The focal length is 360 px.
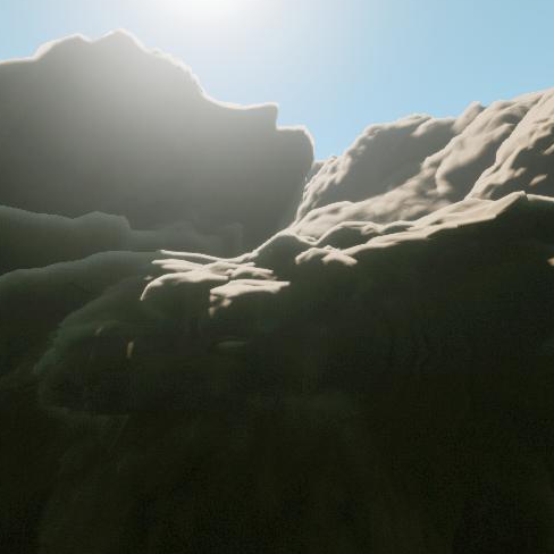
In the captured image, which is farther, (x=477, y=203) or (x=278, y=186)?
(x=278, y=186)

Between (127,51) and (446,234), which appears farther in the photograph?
(127,51)

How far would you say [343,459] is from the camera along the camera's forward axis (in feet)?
32.2

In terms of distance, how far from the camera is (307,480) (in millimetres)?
9195

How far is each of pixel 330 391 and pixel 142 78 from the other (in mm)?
34806

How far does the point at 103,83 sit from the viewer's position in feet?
110

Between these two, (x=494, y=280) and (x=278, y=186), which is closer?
(x=494, y=280)

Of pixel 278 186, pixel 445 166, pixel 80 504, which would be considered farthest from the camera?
pixel 445 166

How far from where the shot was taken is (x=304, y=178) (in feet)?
155

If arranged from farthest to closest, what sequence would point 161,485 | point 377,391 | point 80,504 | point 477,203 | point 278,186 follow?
1. point 278,186
2. point 477,203
3. point 377,391
4. point 80,504
5. point 161,485

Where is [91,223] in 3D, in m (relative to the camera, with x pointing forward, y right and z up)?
(21.29, -10.64, 3.01)

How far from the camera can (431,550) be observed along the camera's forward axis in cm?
869

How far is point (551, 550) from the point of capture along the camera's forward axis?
9.08m

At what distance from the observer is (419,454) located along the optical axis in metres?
10.6

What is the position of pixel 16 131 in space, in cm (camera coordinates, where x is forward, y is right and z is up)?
(3065, -2107, 1168)

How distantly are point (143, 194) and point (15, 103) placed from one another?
1186cm

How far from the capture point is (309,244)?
15418 millimetres

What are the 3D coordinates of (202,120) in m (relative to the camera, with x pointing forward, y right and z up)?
(38.92, -7.65, 15.99)

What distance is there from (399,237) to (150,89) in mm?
32979

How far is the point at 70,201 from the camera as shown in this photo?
32.1 metres

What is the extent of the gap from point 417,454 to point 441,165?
80003 mm

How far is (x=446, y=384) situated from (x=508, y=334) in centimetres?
244

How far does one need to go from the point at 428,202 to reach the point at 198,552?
78183 millimetres
